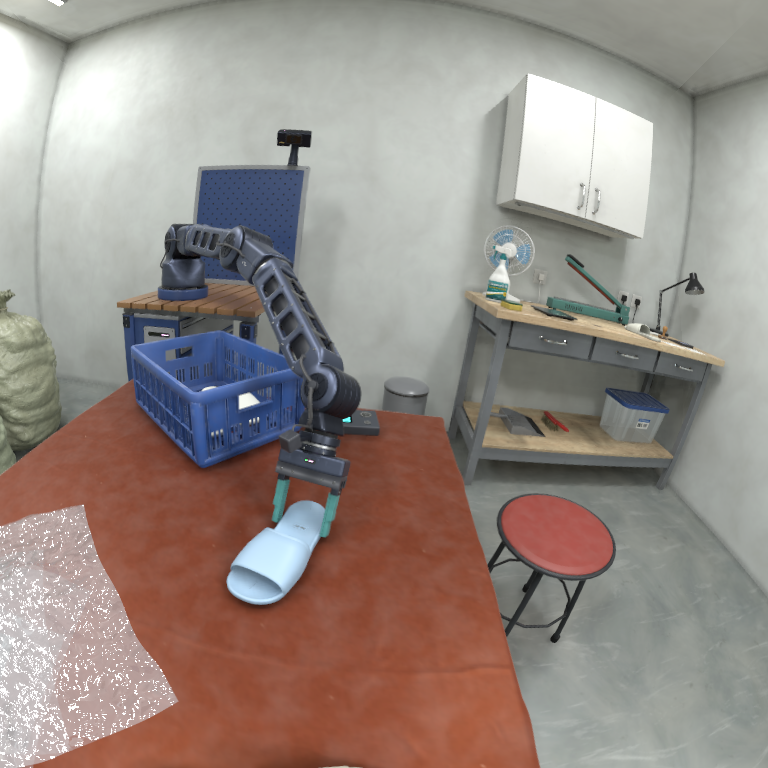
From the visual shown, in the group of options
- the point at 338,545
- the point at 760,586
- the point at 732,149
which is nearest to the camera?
the point at 338,545

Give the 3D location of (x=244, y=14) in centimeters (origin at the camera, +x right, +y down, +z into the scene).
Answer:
(-86.3, -228.5, 144.4)

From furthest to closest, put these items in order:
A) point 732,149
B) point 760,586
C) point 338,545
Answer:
point 732,149 > point 760,586 > point 338,545

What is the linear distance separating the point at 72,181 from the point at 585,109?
127.90 inches

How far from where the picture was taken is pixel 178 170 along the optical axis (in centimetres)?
181.8

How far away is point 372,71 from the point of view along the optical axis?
5.386ft

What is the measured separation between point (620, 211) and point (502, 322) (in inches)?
38.99

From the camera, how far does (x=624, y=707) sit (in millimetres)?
699

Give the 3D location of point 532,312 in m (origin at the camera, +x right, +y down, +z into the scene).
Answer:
(0.664, -0.320, 1.597)

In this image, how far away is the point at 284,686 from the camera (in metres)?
0.333

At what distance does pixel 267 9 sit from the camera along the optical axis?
4.732ft

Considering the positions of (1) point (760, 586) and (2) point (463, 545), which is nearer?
(2) point (463, 545)

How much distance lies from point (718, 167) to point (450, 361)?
2296mm

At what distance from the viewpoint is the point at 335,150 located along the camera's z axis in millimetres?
1819

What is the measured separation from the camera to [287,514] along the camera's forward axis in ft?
2.009

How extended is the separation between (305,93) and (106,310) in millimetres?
1906

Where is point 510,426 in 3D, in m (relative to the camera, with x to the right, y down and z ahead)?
(0.669, 0.225, 1.933)

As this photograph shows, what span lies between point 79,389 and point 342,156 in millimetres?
2410

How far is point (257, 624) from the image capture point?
0.411 m

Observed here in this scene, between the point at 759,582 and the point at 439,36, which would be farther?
the point at 439,36

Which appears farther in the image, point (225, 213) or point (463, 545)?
point (225, 213)

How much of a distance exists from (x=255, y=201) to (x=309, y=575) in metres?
1.603

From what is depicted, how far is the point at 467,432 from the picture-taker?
6.392ft
